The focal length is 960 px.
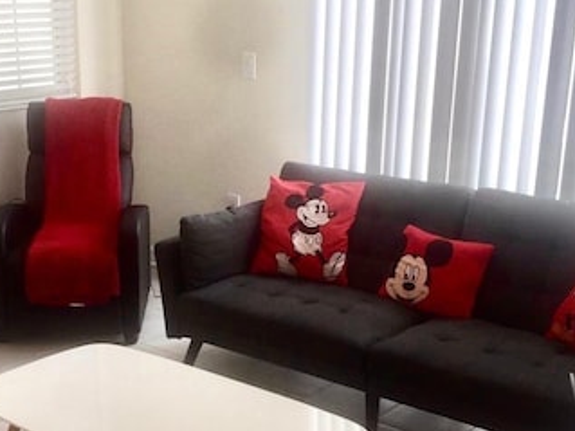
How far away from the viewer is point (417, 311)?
140 inches

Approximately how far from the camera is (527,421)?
290cm

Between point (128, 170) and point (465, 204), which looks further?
point (128, 170)

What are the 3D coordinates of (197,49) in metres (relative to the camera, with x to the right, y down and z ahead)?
(-0.44, -0.81, 4.77)

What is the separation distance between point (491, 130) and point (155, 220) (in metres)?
2.00

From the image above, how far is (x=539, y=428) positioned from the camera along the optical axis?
9.47 ft

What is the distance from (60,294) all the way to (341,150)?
139 centimetres

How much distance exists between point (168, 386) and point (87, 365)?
29 centimetres

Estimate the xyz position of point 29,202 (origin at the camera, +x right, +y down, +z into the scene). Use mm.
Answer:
(-1199, -62, 4415)

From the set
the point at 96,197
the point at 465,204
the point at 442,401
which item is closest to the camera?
the point at 442,401

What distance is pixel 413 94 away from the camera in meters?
4.09

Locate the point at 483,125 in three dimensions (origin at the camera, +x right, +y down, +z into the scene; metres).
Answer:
(0.75, -0.34, 3.90)

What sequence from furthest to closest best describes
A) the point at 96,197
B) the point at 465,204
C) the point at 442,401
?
1. the point at 96,197
2. the point at 465,204
3. the point at 442,401

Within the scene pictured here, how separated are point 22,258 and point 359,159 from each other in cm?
153

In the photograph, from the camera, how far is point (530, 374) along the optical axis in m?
2.97

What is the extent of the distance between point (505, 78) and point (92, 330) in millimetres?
1980

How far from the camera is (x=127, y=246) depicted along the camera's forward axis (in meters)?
4.07

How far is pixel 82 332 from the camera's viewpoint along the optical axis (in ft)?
13.6

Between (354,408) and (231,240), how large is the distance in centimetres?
81

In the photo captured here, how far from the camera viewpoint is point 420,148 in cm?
410

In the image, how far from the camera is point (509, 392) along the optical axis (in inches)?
115

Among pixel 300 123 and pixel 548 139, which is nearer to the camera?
pixel 548 139
